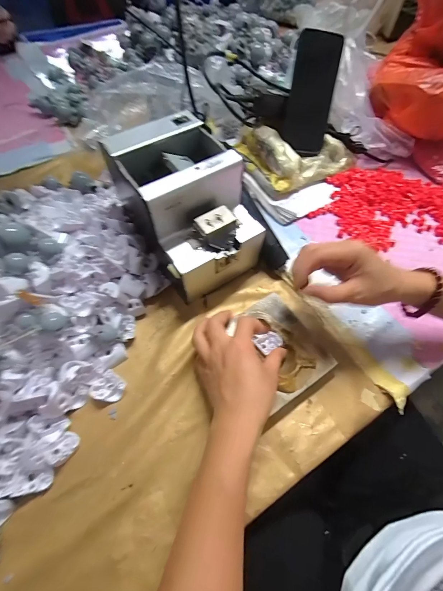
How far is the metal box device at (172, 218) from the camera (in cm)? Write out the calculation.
Opposite edges: (150, 121), (235, 278)
Actual span ≈ 23.7 cm
Apparent span = √((235 - 150)² + (278 - 121)²) = 179 px
Focal length ≈ 280 px
Depth = focal length × actual span / apparent span = 280 × 23.7 / 179 = 37.1 cm
